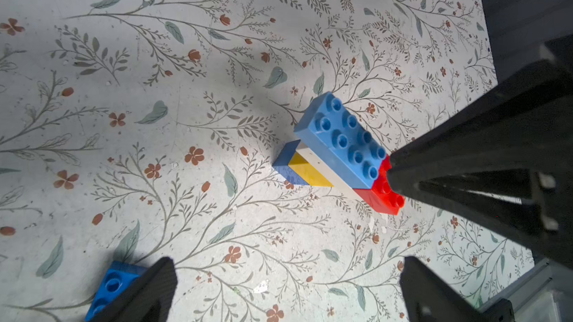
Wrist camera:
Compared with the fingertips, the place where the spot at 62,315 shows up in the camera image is lower.
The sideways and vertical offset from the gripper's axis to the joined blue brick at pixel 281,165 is 0.5 centimetres to the left and 4.6 centimetres down.
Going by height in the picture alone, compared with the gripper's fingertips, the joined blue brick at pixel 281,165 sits higher.
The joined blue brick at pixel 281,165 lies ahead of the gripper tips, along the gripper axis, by 13.9 centimetres.
